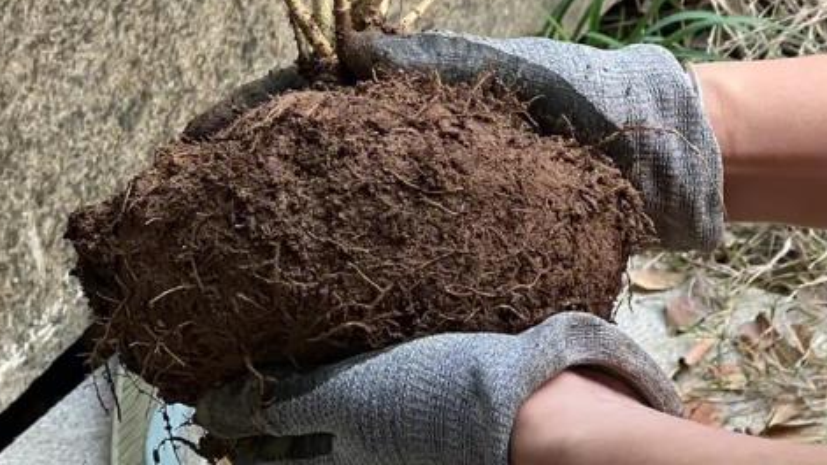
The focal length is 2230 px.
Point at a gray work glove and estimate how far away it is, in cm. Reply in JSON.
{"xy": [594, 111], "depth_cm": 100.1}
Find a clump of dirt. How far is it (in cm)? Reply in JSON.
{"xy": [352, 236], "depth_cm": 92.9}
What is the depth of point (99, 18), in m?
1.190
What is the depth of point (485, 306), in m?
0.938
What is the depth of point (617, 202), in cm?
98.5
